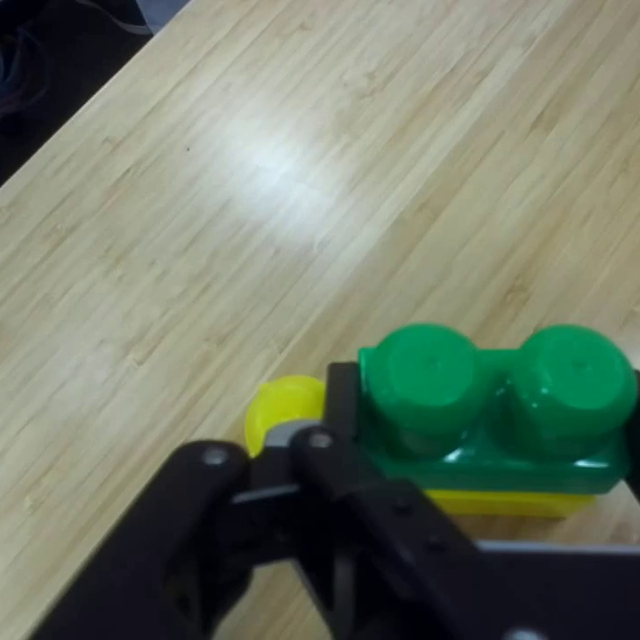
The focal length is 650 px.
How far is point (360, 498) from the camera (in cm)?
9.6
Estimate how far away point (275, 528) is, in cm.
11.5
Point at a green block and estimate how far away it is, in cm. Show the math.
Pixel: (484, 419)
Edge pixels: (496, 491), (497, 349)
Size in the image = √((497 - 496)² + (491 - 349)²) = 142 px
Actual size ≈ 3.2 cm
Depth = focal length × actual size / size in the image = 650 × 3.2 / 142 = 14.6 cm
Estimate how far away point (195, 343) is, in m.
0.243
